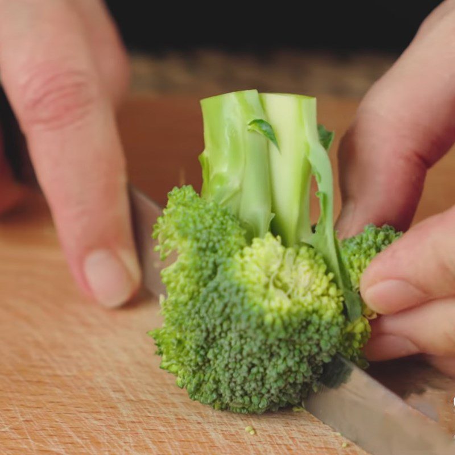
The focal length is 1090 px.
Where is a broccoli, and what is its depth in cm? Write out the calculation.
Position in the image: (260, 260)
Opposite edges: (253, 410), (267, 94)
Size in pixels = √((267 - 253)² + (410 - 94)²) = 316 px
Actual size ≈ 7.2 cm
Distance from the camera = focal length · actual size / size in pixels = 1090 · 7.2 / 316 = 24.8 cm
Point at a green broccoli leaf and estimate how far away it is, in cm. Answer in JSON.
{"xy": [263, 129], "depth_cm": 25.4}
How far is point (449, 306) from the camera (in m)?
0.248
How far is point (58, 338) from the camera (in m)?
0.297
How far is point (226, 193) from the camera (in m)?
0.255
